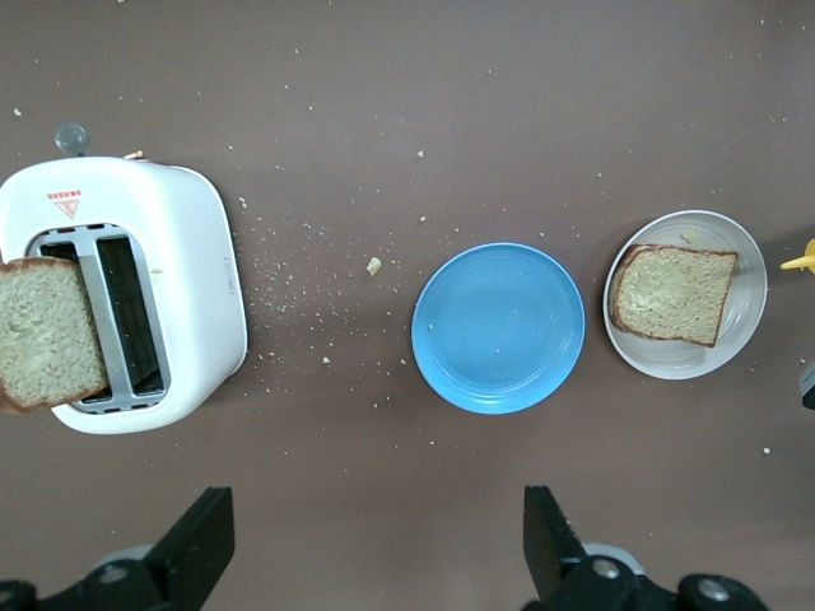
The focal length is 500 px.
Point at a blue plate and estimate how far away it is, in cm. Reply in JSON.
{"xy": [499, 327], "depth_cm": 57.3}
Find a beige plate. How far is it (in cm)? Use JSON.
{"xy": [753, 293], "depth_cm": 57.5}
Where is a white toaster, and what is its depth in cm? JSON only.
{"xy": [191, 280], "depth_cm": 40.4}
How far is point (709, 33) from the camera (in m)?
0.534
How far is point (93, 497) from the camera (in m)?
0.579
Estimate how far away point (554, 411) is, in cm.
60.3
